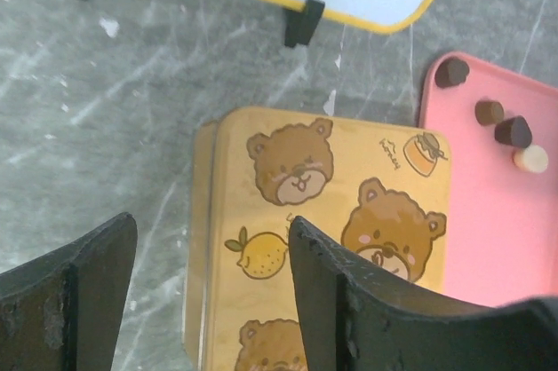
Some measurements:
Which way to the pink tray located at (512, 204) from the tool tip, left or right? Right
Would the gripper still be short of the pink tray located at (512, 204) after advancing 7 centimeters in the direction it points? Yep
